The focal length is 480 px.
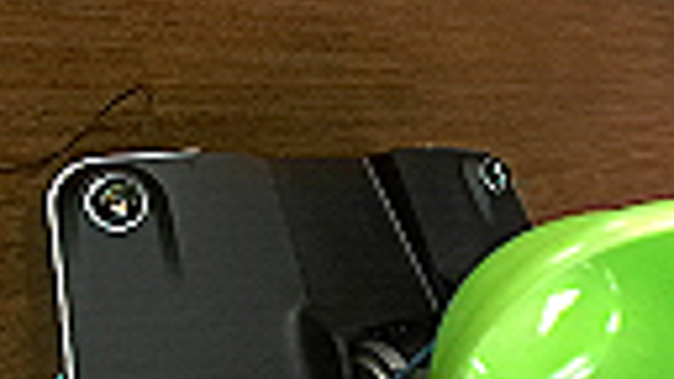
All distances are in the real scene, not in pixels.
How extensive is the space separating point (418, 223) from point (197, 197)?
0.29m

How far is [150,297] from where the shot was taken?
0.44m

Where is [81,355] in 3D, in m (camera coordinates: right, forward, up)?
(-0.214, 0.399, -0.140)

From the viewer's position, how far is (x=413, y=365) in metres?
0.41

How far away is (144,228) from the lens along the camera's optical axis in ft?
1.52

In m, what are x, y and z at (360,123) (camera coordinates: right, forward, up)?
(0.039, 0.794, 0.108)

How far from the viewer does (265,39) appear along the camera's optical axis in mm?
865

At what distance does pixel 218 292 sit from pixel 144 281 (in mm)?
68

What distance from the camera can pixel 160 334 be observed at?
0.43 meters

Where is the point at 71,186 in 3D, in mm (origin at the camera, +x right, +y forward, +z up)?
(-248, 449, 2)

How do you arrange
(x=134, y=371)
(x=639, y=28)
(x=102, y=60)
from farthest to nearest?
(x=639, y=28) → (x=102, y=60) → (x=134, y=371)

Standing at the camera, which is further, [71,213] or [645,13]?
[645,13]

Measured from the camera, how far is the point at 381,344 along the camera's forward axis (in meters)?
0.44

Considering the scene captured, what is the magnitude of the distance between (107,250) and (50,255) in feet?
0.15

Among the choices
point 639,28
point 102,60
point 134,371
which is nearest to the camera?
point 134,371

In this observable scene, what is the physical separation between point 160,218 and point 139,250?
3.8 cm

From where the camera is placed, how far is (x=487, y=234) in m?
0.69

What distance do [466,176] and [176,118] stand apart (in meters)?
0.44

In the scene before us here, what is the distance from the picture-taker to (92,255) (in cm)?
43.4

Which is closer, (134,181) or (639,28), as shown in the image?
(134,181)

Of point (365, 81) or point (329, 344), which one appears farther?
point (365, 81)

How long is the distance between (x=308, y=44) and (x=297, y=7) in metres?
0.10

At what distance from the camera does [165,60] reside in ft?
2.67
